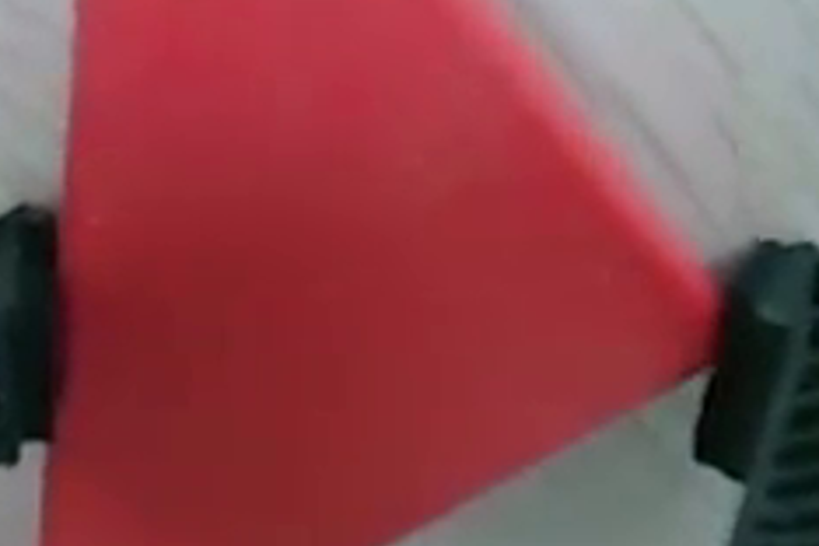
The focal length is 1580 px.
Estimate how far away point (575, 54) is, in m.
0.111
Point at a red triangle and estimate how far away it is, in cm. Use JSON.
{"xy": [365, 274], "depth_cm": 11.5}
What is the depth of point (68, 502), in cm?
12.7
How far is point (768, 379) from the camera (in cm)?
10.9
